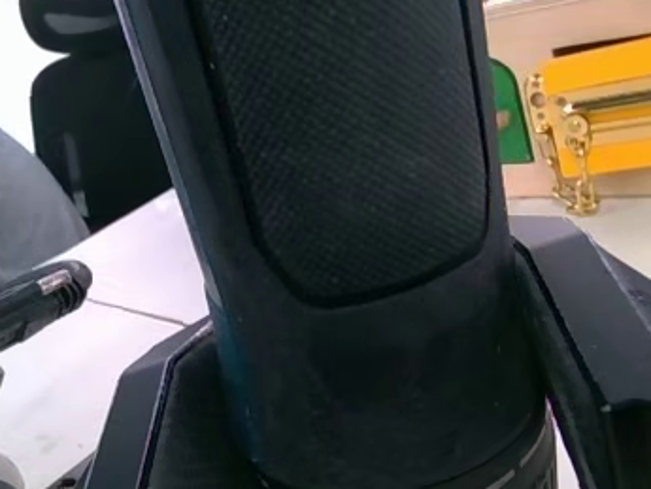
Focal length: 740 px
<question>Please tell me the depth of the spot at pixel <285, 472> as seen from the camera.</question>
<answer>About 3.0 inches</answer>
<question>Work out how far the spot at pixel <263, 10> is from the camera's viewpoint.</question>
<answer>About 2.4 inches</answer>
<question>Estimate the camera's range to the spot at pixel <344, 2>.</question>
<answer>About 2.4 inches</answer>
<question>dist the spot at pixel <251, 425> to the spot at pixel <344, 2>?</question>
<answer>About 1.7 inches</answer>
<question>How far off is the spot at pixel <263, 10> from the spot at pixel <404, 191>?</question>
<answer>About 0.8 inches</answer>
